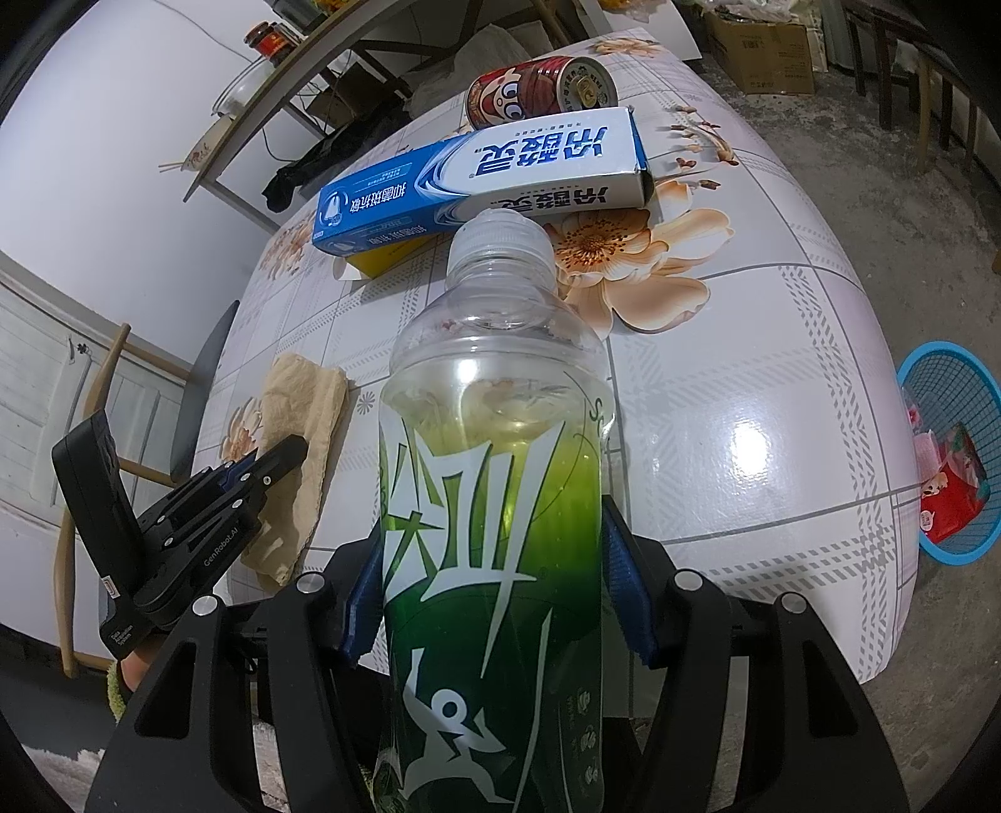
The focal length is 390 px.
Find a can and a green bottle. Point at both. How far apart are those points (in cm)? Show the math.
Can: at (547, 85), depth ~ 16.0 cm
Green bottle: at (495, 410), depth ~ 8.5 cm
Gap in the image plane ~ 19.0 cm
Depth gap = 16.0 - 8.5 = 7.5 cm
Total distance = sqrt(gap in the image plane**2 + depth gap**2) = sqrt(19.0**2 + 7.5**2) = 20.4 cm
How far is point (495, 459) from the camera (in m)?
0.083
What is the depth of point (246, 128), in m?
0.607
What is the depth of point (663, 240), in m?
0.147
